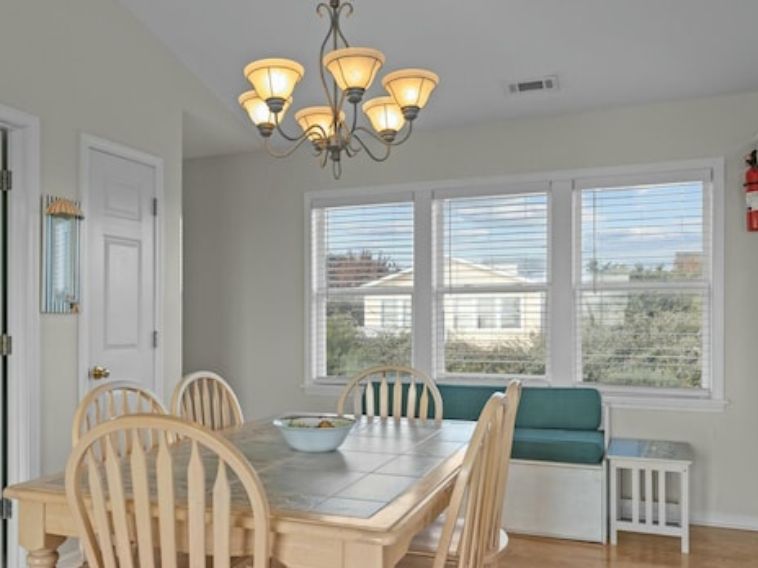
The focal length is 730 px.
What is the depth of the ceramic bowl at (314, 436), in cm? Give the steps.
Endpoints: (273, 423), (354, 423)
True size ≈ 27.9 cm
Size in pixels = 354 − 273 = 81 px
Depth = focal length × true size / size in pixels = 730 × 27.9 / 81 = 251.4 cm
